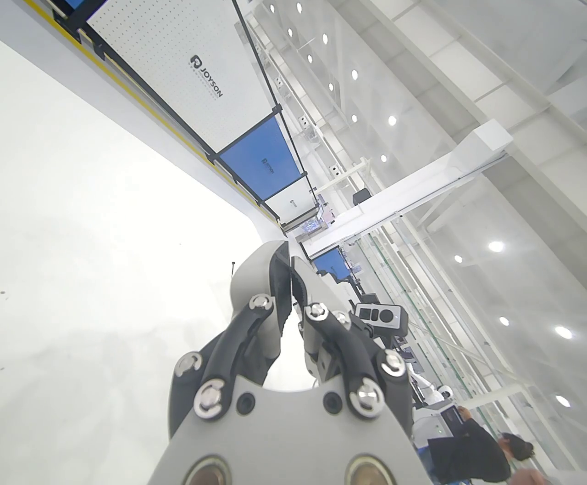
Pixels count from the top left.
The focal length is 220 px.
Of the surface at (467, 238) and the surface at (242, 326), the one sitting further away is the surface at (467, 238).
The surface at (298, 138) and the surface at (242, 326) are 5.97 metres apart.
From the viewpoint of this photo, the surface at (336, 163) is 5.31 metres away.
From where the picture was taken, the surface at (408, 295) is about 5.24 metres away.
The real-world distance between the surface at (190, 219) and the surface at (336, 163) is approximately 5.59 metres.
